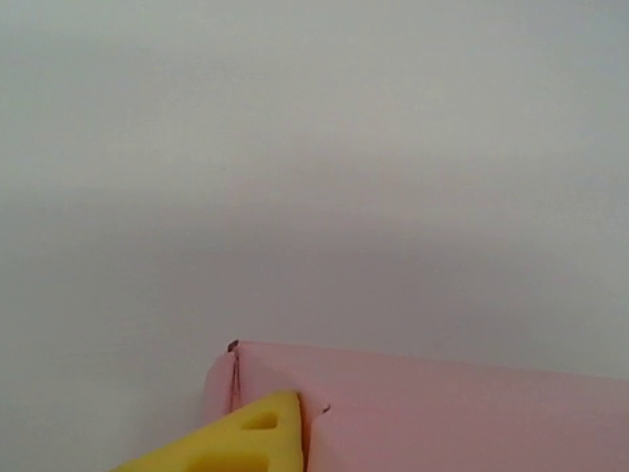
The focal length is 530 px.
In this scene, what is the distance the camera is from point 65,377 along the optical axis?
0.186 metres

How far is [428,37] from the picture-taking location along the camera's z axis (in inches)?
13.92

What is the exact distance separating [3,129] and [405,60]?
22.9 centimetres

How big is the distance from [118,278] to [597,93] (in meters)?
0.358

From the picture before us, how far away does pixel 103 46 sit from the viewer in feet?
0.858

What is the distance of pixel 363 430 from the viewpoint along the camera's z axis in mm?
79

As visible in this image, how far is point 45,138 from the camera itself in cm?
22.8

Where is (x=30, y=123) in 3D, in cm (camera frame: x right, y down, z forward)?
(-12.4, -4.9, 22.9)

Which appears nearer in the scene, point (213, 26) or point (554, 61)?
point (213, 26)

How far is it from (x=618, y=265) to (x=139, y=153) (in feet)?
0.886

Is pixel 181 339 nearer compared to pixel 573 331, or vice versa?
pixel 181 339

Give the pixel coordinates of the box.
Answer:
(518,461)

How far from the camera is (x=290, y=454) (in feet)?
0.232

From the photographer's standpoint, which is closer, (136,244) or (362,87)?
(136,244)

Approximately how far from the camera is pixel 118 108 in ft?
0.811

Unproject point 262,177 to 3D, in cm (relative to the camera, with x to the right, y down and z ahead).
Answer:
(-2.5, -2.8, 25.5)

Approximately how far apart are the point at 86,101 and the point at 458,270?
0.196 metres

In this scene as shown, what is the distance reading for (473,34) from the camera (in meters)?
0.373
